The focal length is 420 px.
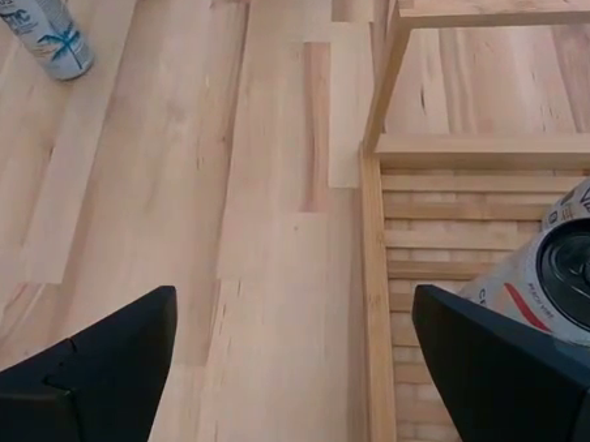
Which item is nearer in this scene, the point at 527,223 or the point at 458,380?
the point at 458,380

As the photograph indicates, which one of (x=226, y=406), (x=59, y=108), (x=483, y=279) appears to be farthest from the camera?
(x=59, y=108)

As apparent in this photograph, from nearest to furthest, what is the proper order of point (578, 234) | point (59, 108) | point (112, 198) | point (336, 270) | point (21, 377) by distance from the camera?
point (21, 377) < point (578, 234) < point (336, 270) < point (112, 198) < point (59, 108)

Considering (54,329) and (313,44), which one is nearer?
(54,329)

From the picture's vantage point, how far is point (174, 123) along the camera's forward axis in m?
0.42

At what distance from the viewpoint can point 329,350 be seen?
337 mm

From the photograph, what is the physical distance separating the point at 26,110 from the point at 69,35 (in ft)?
0.30

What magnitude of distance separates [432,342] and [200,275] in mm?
286

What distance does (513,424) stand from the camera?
0.242 ft

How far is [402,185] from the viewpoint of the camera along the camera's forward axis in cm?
39.1

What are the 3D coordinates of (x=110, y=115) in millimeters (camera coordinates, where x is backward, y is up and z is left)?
(-431, 110, 193)

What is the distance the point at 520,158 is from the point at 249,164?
0.24 meters

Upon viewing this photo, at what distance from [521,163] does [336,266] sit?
0.19 m

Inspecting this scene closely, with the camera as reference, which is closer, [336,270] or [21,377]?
[21,377]

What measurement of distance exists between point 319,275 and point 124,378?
293 millimetres

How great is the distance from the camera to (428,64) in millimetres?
450

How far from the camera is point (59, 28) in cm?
40.7

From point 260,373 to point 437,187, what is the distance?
0.22 meters

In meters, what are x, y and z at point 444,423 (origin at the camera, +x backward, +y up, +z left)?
(-0.314, -0.147, -0.108)

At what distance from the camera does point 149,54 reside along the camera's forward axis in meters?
0.46

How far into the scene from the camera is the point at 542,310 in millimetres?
198

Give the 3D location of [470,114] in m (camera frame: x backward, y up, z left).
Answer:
(-0.426, 0.103, -0.168)

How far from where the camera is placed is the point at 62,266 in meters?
0.36
